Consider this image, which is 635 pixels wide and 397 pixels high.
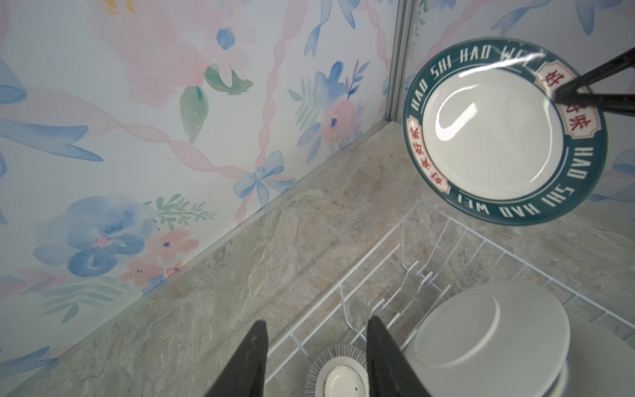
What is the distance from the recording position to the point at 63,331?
0.40 metres

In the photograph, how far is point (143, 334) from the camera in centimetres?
41.0

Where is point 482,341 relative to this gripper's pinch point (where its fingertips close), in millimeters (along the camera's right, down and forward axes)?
(168, 75, 124)

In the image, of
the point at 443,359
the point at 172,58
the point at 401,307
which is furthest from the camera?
the point at 401,307

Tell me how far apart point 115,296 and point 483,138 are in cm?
65.5

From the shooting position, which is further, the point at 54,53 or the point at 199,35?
the point at 199,35

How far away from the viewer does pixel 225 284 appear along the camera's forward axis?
451mm

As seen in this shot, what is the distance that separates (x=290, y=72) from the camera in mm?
470

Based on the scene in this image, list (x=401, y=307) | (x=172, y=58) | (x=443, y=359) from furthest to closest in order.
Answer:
(x=401, y=307)
(x=172, y=58)
(x=443, y=359)

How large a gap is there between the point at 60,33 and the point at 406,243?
584 mm

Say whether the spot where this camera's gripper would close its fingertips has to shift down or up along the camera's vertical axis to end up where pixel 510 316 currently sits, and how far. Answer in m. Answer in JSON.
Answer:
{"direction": "down", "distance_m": 0.056}

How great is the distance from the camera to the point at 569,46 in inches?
16.53

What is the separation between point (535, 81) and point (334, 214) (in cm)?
37.2

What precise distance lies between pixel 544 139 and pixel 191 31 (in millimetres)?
482

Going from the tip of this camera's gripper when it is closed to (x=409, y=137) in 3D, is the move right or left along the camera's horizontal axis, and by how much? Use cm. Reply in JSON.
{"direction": "right", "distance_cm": 10.4}

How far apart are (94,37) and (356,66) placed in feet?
1.69

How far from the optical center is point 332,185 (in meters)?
0.59

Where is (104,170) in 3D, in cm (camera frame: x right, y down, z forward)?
(-31.8, -4.7, 33.9)

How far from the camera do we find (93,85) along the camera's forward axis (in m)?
0.29

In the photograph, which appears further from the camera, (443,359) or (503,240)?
(503,240)

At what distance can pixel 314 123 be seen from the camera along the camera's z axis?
58.0 cm

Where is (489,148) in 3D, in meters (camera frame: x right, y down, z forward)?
(0.200, -0.059, 0.251)

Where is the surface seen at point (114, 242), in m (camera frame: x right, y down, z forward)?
(-0.350, 0.063, 0.394)

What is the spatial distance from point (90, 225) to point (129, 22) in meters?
0.29

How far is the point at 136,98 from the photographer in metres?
0.33

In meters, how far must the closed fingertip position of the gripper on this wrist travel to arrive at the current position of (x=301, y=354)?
0.32
